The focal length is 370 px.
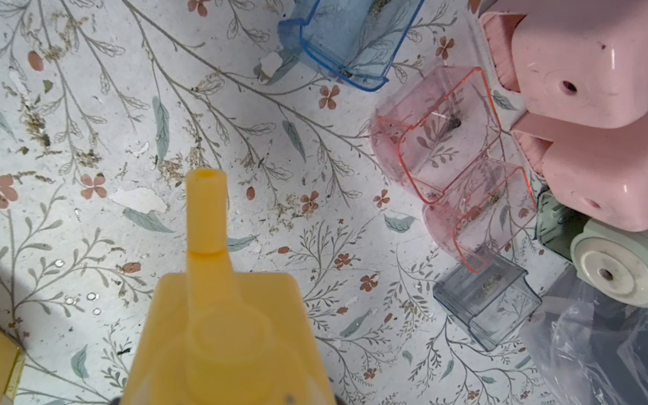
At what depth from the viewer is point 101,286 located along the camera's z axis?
198mm

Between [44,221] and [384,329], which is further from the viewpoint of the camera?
[384,329]

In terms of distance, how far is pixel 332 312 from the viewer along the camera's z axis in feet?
0.972

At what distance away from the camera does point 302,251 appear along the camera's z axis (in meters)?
0.257

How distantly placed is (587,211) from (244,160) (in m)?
0.219

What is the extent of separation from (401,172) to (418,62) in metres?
0.065

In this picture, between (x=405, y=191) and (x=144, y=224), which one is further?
(x=405, y=191)

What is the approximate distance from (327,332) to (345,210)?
0.105 meters

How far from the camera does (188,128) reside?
18.6cm

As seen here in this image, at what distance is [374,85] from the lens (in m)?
0.226

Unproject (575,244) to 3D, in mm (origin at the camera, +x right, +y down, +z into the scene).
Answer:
(177, 29, 319)

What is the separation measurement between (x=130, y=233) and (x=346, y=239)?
14.7cm

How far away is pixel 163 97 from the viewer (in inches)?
6.83

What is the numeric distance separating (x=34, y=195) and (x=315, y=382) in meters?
0.174

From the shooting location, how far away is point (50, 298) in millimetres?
186

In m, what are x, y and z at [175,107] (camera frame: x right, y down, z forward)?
(-0.077, -0.046, 0.178)

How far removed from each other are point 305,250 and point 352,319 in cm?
8.6

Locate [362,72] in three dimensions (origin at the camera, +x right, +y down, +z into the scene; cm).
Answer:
(1.9, -6.9, 22.0)

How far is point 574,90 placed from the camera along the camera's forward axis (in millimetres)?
213

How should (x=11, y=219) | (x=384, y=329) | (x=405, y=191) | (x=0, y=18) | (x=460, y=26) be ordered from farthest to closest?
(x=384, y=329) → (x=405, y=191) → (x=460, y=26) → (x=11, y=219) → (x=0, y=18)

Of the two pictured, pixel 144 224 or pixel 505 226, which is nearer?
pixel 144 224

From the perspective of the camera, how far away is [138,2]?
0.500ft

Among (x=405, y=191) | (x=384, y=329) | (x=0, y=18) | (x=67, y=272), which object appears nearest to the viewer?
(x=0, y=18)
